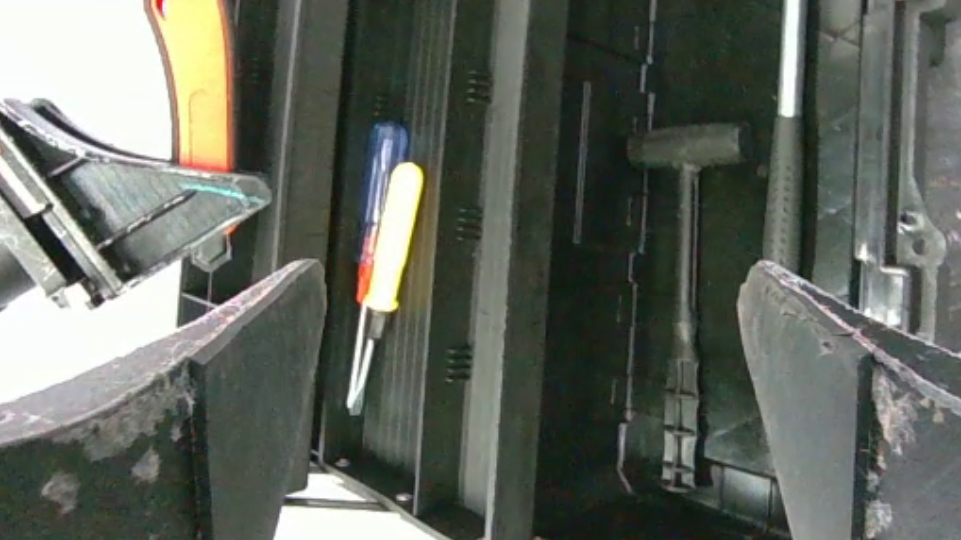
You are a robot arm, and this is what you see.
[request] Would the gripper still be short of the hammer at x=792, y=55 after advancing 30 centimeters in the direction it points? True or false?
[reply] false
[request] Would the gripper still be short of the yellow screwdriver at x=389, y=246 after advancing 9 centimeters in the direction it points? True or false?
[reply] true
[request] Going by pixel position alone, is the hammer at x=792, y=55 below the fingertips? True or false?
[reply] False.
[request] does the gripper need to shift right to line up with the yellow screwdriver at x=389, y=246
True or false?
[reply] false
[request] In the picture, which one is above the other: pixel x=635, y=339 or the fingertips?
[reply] The fingertips appear above pixel x=635, y=339 in the picture.
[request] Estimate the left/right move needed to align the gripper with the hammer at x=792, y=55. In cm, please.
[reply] Should be 13.5 centimeters right.
